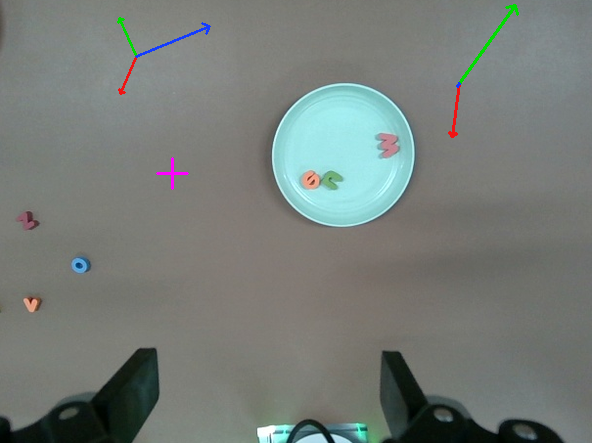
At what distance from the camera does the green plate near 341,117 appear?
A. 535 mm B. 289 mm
A
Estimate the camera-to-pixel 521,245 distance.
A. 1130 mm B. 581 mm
B
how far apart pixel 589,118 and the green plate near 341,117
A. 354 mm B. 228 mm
A
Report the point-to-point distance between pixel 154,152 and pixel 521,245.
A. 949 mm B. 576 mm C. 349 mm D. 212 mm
B
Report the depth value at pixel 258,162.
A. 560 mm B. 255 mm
A
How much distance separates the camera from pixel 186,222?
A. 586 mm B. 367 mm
A
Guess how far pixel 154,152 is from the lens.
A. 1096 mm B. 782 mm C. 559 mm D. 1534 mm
C
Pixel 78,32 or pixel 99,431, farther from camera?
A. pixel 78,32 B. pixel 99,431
A
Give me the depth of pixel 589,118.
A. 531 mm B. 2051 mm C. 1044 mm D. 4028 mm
A
